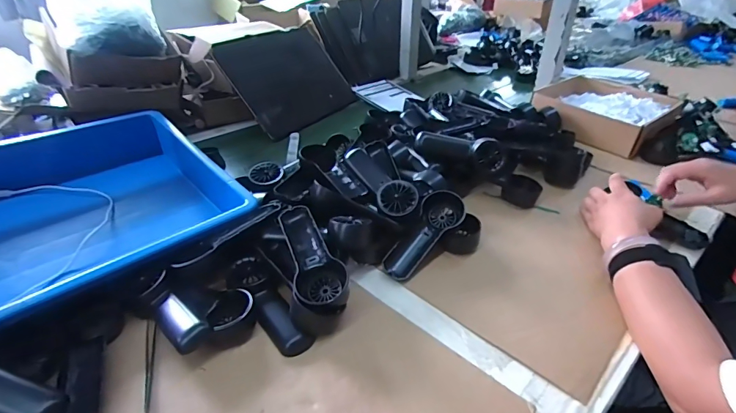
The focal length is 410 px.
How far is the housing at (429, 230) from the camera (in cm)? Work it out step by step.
Endpoints: (458, 195), (385, 273)
True size ≈ 14.9 cm
Apparent size = sqrt((458 - 385)^2 + (273 - 195)^2) = 107 px
Depth = focal length * true size / apparent size = 410 * 14.9 / 107 = 57.1 cm
